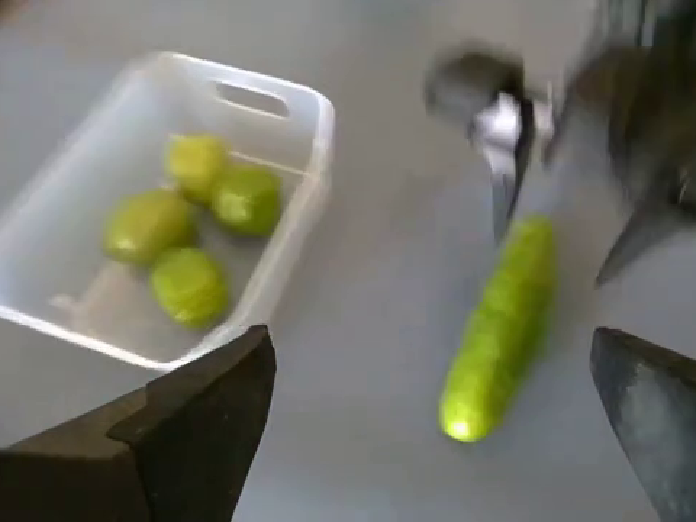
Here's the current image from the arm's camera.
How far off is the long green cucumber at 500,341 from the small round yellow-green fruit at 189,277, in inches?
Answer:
8
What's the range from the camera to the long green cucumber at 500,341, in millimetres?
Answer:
285
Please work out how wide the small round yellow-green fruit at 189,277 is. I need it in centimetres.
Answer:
4
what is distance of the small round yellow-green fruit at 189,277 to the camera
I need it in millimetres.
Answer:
285
